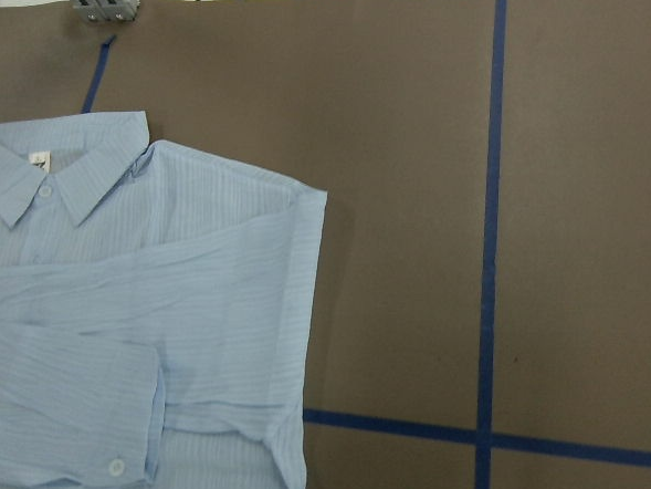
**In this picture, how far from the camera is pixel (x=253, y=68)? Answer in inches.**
19.8 inches.

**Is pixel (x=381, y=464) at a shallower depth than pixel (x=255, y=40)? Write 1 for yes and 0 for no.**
1

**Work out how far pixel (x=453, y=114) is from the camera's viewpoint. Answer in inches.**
17.5 inches.

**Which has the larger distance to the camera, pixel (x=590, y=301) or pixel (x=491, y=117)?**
Pixel (x=491, y=117).

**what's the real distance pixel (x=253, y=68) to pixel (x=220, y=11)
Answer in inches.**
3.4 inches.

